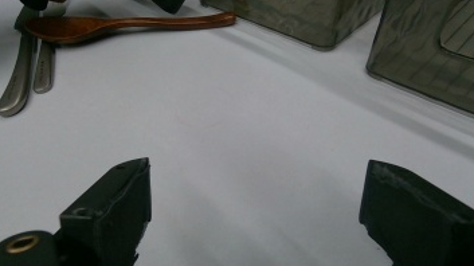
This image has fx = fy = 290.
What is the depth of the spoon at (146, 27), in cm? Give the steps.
Physical size ≈ 17.3 cm
Endpoints: (27, 30), (228, 26)
Apparent size = sqrt((228 - 27)^2 + (30 - 26)^2) = 201 px
Depth = focal length * physical size / apparent size = 290 * 17.3 / 201 = 25.0 cm
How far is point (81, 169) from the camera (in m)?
0.17
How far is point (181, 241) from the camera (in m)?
0.13
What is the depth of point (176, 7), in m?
0.26
